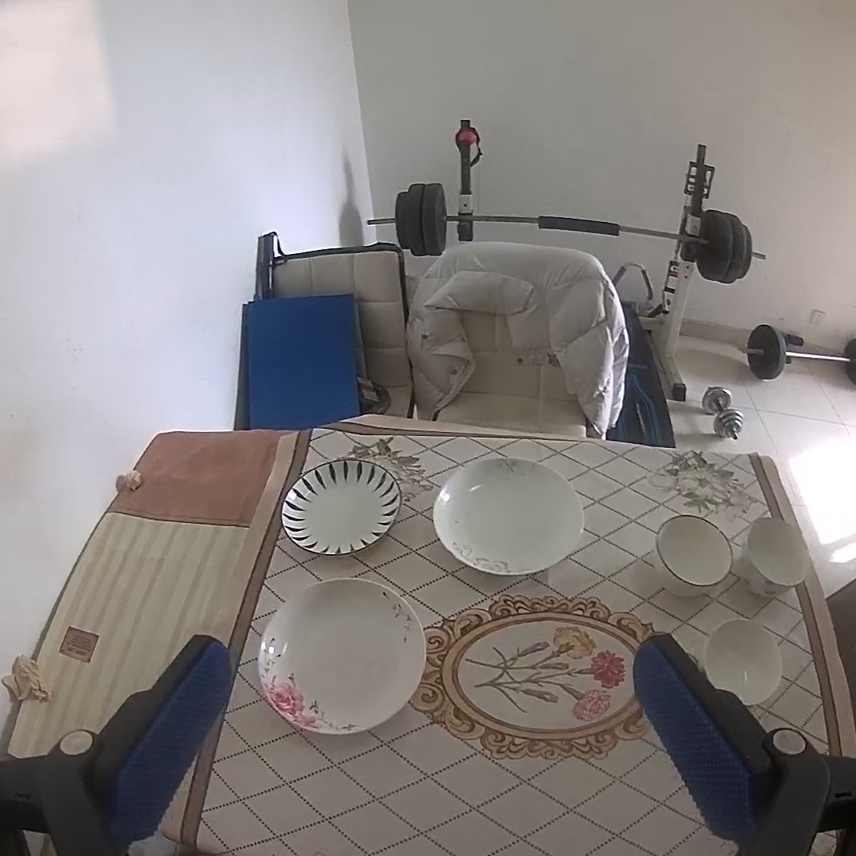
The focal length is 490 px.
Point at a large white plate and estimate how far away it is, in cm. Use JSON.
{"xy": [509, 517], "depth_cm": 70.9}
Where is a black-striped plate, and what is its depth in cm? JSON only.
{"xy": [342, 505], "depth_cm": 74.3}
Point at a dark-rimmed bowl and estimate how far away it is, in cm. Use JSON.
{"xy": [695, 554], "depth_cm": 60.2}
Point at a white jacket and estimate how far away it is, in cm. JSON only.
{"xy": [520, 333], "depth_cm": 121.4}
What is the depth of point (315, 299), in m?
1.21
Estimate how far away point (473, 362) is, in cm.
127.9
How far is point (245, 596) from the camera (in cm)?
64.4
